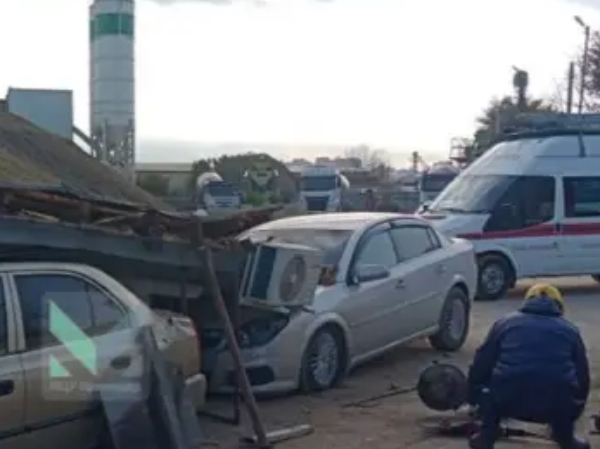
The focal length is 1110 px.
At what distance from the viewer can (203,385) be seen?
7.88 metres

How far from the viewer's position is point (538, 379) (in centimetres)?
759

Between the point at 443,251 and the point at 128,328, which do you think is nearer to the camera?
the point at 128,328

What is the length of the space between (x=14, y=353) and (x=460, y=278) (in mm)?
6508

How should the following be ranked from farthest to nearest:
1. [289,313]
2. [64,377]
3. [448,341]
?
[448,341]
[289,313]
[64,377]

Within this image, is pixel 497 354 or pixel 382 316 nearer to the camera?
pixel 497 354

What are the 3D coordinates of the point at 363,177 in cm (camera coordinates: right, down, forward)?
(360, -270, 6323)

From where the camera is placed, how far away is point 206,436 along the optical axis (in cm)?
786

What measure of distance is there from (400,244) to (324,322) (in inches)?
75.4

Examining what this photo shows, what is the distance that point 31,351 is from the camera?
636cm

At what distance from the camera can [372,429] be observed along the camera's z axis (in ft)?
27.3

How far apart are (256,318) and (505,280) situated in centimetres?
880

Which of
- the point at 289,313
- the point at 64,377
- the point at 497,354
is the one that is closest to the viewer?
the point at 64,377

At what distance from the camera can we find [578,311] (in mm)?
15757

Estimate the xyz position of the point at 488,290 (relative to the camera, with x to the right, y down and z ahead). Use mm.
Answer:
(2806, 996, 16858)

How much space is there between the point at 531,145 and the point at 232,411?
421 inches

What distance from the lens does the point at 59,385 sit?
6.51m

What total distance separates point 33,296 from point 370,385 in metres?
4.23

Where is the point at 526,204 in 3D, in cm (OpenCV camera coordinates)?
(347, -31, 1740)

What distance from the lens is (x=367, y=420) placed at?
338 inches

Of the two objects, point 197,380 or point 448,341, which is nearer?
point 197,380

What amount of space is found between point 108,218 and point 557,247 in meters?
11.3

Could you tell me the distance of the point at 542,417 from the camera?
7636 mm
